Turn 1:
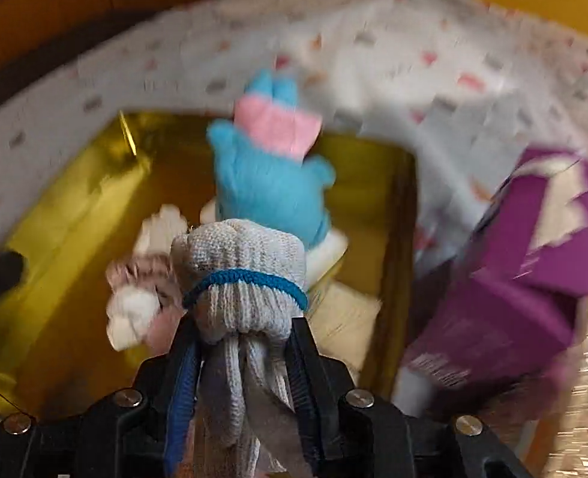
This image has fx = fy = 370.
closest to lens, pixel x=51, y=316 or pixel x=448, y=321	pixel x=448, y=321
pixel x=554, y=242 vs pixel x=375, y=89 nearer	pixel x=554, y=242
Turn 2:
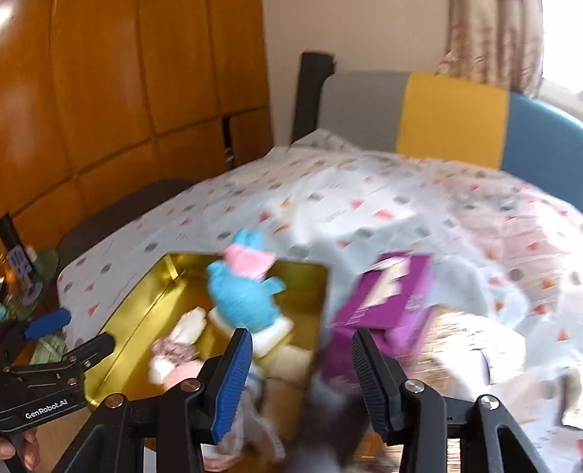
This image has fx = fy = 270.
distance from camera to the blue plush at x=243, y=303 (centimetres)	27
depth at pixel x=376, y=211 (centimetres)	54
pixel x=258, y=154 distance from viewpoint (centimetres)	155
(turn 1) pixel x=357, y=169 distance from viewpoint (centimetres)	30
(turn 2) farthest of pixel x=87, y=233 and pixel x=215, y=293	pixel x=87, y=233
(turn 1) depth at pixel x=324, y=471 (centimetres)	7
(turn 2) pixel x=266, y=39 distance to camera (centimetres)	127
